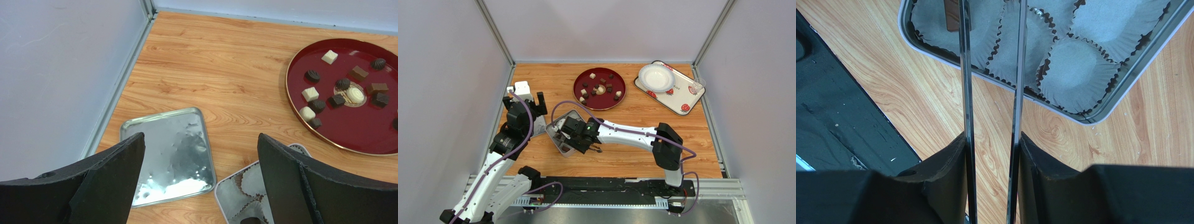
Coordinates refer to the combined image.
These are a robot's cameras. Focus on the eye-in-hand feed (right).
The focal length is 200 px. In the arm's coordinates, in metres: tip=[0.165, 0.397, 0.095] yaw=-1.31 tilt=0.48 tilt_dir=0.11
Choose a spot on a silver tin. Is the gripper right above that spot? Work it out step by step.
Silver tin: at (1123, 84)
Spot straight below the gripper: (986, 98)
Offset right in the picture ~ 0.114 m
Offset up in the picture ~ 0.029 m
Picture right, in the arm's axes = (cos(yaw), sin(yaw)) = (cos(-1.31), sin(-1.31)) = (0.258, -0.966)
Picture up, in the arm's axes = (-sin(yaw), cos(yaw)) = (0.966, 0.258)
Move = offset right * picture right + offset up * picture up = 0.114 * (0.258, -0.966) + 0.029 * (0.966, 0.258) = (0.057, -0.103) m
Target = tip + move = (0.165, 0.397) + (0.057, -0.103) = (0.222, 0.294) m
Length of the move = sqrt(0.057**2 + (-0.103)**2) = 0.118 m
Lined up (within 0.02 m)? 0.118 >= 0.02, so no
